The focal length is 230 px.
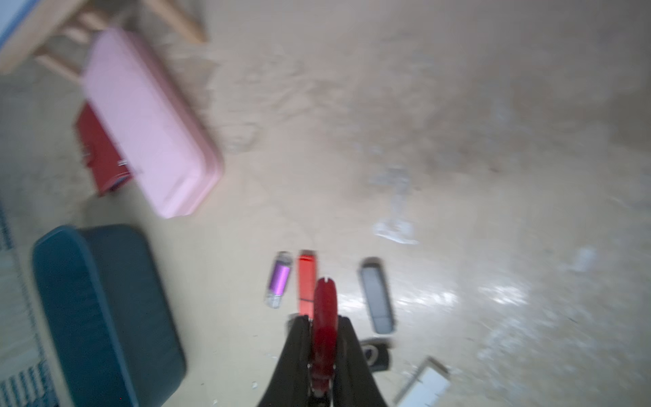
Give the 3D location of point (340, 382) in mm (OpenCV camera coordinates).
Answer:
(5, 47, 64)

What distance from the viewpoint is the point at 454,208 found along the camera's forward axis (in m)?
0.167

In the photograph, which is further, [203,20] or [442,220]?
[203,20]

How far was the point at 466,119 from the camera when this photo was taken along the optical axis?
0.517 feet

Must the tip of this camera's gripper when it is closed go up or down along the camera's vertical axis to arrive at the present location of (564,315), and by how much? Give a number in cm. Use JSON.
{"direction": "down", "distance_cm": 1.9}

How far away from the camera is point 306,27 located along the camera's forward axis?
19.3cm

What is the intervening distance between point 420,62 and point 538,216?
12.5 centimetres

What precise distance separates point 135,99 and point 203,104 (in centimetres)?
7.3

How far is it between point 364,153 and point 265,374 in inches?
9.96

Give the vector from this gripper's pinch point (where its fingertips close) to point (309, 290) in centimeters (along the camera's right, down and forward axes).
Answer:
(-1.3, 2.8, 12.1)

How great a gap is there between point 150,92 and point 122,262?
187 mm

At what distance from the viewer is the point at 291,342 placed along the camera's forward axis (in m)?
0.077

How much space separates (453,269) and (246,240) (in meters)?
0.196

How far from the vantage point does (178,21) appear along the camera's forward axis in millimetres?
212

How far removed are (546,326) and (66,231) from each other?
0.470 m

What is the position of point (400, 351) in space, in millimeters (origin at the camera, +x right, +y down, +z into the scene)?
(67, 120, 196)

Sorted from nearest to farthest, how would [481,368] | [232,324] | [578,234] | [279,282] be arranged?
1. [578,234]
2. [481,368]
3. [279,282]
4. [232,324]

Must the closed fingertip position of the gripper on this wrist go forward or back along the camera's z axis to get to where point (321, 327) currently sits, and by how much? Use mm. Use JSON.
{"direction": "back", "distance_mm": 20}

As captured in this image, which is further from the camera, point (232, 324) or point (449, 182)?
point (232, 324)

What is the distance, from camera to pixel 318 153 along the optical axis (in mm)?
203

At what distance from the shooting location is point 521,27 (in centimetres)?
14.0

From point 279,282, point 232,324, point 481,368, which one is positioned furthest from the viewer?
point 232,324

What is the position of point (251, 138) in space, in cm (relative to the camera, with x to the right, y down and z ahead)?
(-7.1, -5.9, 22.9)

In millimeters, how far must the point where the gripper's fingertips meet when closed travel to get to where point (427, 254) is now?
117

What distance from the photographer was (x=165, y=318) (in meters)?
0.298

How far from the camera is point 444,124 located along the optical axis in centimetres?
16.3

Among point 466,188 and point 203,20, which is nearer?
point 466,188
